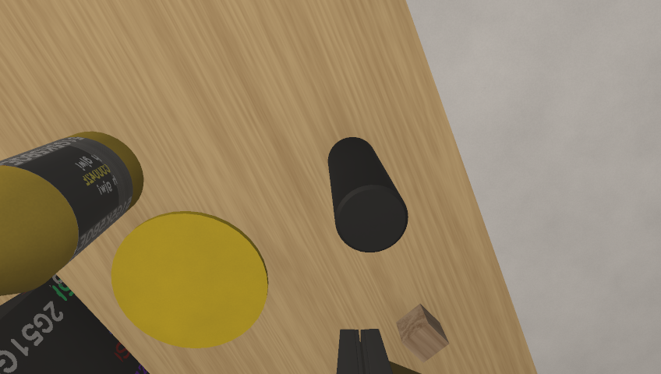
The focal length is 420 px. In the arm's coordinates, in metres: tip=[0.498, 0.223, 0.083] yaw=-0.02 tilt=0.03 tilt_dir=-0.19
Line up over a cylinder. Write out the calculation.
Cylinder: at (364, 198)
Where the gripper would land: (338, 210)
Gap right in the picture ≈ 0.004 m
Gap up in the picture ≈ 0.039 m
Picture right, in the arm's axes = (cos(yaw), sin(yaw)) = (cos(-0.02), sin(-0.02)) = (1.000, -0.020)
Picture up, in the arm's axes = (-sin(yaw), cos(yaw)) = (0.020, 1.000)
Move = gap right * picture right + gap up * picture up = 0.004 * (1.000, -0.020) + 0.039 * (0.020, 1.000) = (0.005, 0.039) m
Goal = tip + move = (0.498, 0.223) + (0.005, 0.039) = (0.503, 0.262) m
Distance to move = sqrt(0.005^2 + 0.039^2) = 0.039 m
Already lined up (within 0.02 m)? 0.039 >= 0.02, so no
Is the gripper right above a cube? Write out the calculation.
Cube: at (422, 333)
Where the gripper would land: (338, 210)
Gap right in the picture ≈ 0.048 m
Gap up in the picture ≈ -0.072 m
Picture right, in the arm's axes = (cos(yaw), sin(yaw)) = (cos(-0.02), sin(-0.02)) = (1.000, -0.020)
Picture up, in the arm's axes = (-sin(yaw), cos(yaw)) = (0.020, 1.000)
Move = gap right * picture right + gap up * picture up = 0.048 * (1.000, -0.020) + (-0.072) * (0.020, 1.000) = (0.047, -0.073) m
Goal = tip + move = (0.498, 0.223) + (0.047, -0.073) = (0.545, 0.150) m
Distance to move = sqrt(0.047^2 + (-0.073)^2) = 0.087 m
Lined up (within 0.02 m)? 0.087 >= 0.02, so no
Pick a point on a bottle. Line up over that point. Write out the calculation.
Bottle: at (61, 204)
Where the gripper would land: (338, 210)
Gap right in the picture ≈ -0.112 m
Gap up in the picture ≈ 0.034 m
Picture right, in the arm's axes = (cos(yaw), sin(yaw)) = (cos(-0.02), sin(-0.02)) = (1.000, -0.020)
Picture up, in the arm's axes = (-sin(yaw), cos(yaw)) = (0.020, 1.000)
Move = gap right * picture right + gap up * picture up = -0.112 * (1.000, -0.020) + 0.034 * (0.020, 1.000) = (-0.111, 0.036) m
Goal = tip + move = (0.498, 0.223) + (-0.111, 0.036) = (0.387, 0.259) m
Distance to move = sqrt((-0.111)^2 + 0.036^2) = 0.117 m
Already lined up (within 0.02 m)? 0.117 >= 0.02, so no
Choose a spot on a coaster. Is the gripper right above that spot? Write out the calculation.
Coaster: at (189, 280)
Where the gripper would land: (338, 210)
Gap right in the picture ≈ -0.090 m
Gap up in the picture ≈ -0.042 m
Picture right, in the arm's axes = (cos(yaw), sin(yaw)) = (cos(-0.02), sin(-0.02)) = (1.000, -0.020)
Picture up, in the arm's axes = (-sin(yaw), cos(yaw)) = (0.020, 1.000)
Move = gap right * picture right + gap up * picture up = -0.090 * (1.000, -0.020) + (-0.042) * (0.020, 1.000) = (-0.091, -0.040) m
Goal = tip + move = (0.498, 0.223) + (-0.091, -0.040) = (0.407, 0.183) m
Distance to move = sqrt((-0.091)^2 + (-0.040)^2) = 0.099 m
Lined up (within 0.02 m)? 0.099 >= 0.02, so no
